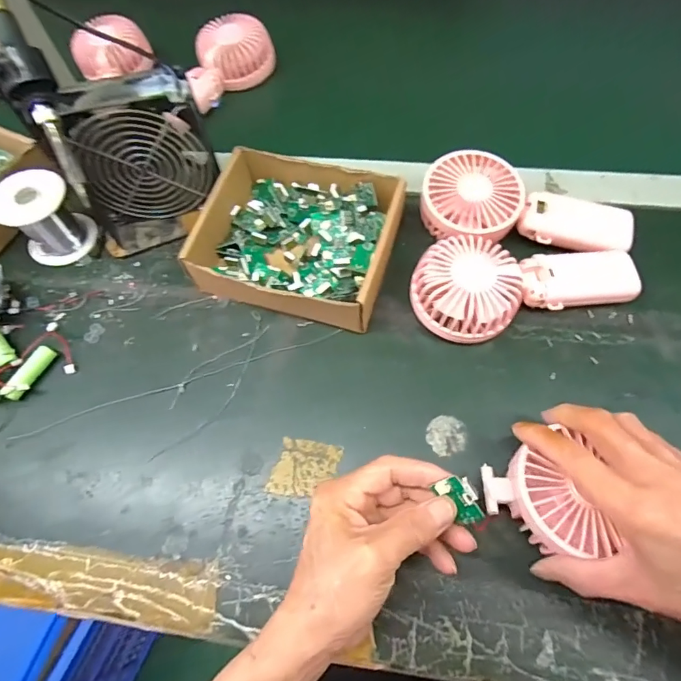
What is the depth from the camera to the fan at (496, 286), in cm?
38.7
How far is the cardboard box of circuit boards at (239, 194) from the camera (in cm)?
41.4
